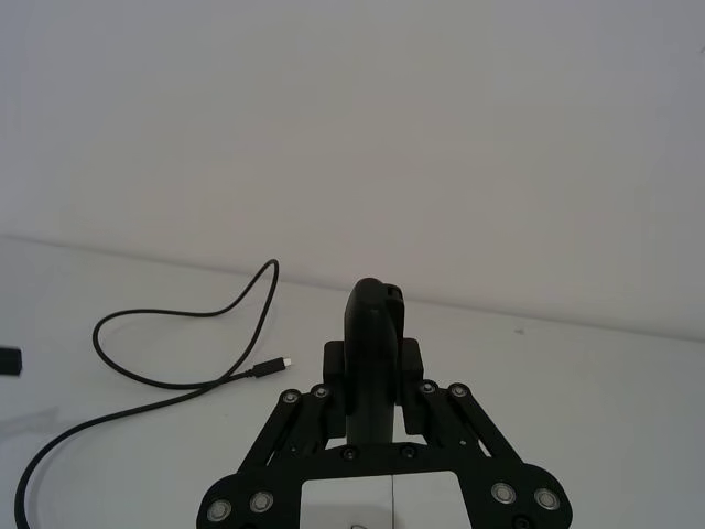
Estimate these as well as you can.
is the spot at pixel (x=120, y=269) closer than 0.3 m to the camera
No

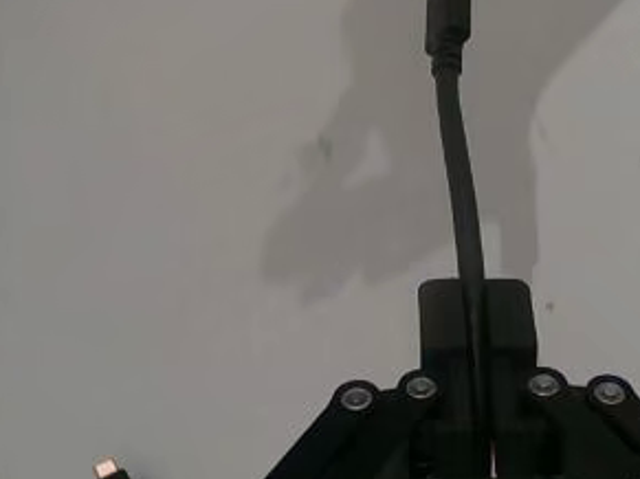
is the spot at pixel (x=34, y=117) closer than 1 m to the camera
Yes

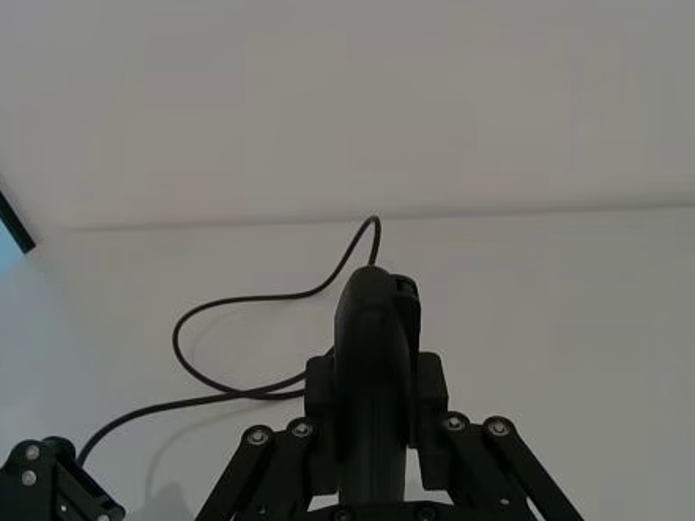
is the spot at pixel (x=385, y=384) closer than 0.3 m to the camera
Yes

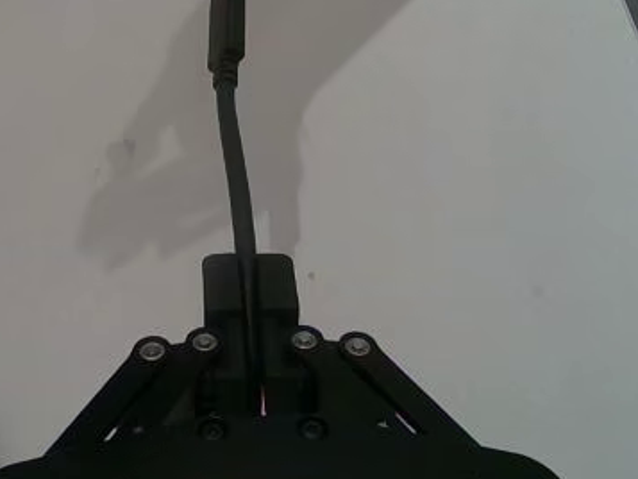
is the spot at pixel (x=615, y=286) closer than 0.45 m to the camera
Yes

